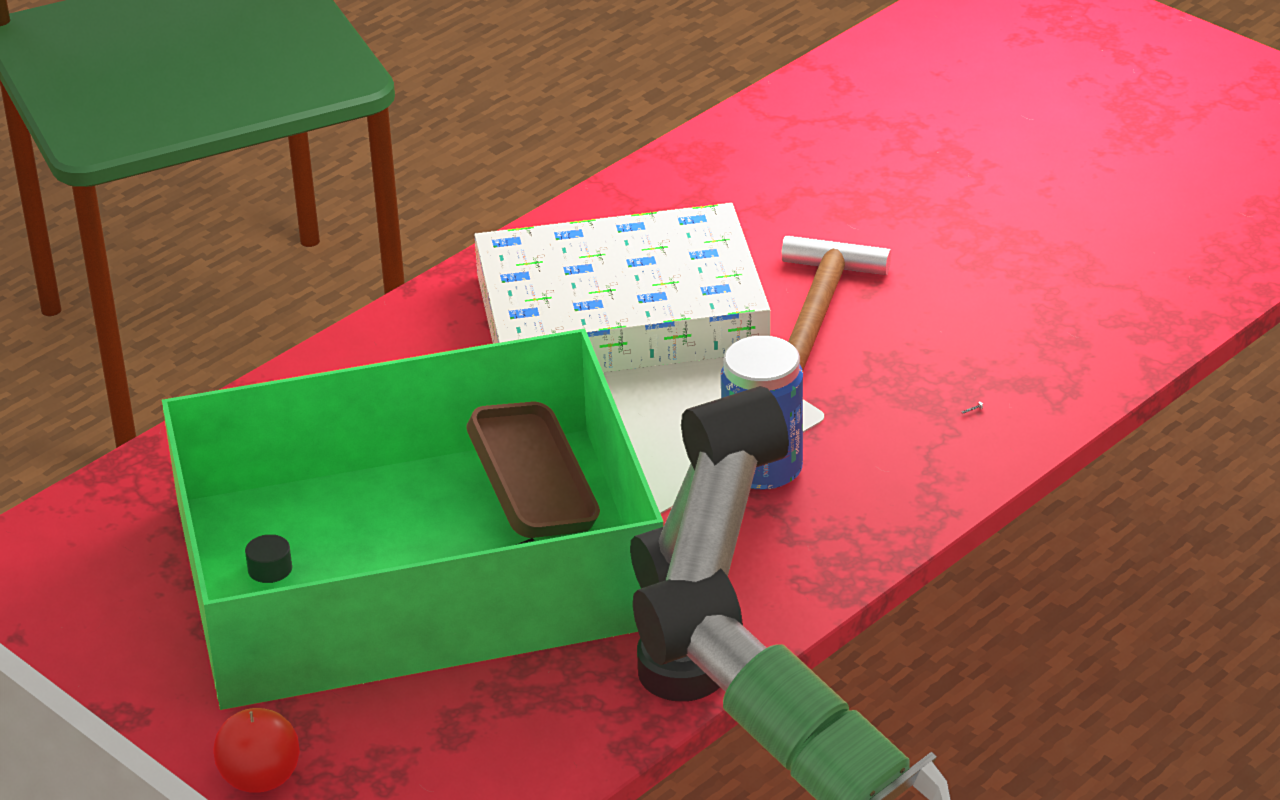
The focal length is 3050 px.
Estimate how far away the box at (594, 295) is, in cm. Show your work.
Real span ≈ 27.4 cm
Edge pixels: (485, 309), (757, 276)
Apparent span = sqrt((757 - 485)^2 + (309 - 276)^2) = 274 px
Depth = focal length * real span / apparent span = 3050 * 27.4 / 274 = 305.0 cm
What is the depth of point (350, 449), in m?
2.889
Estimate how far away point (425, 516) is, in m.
2.847
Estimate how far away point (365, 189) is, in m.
4.466
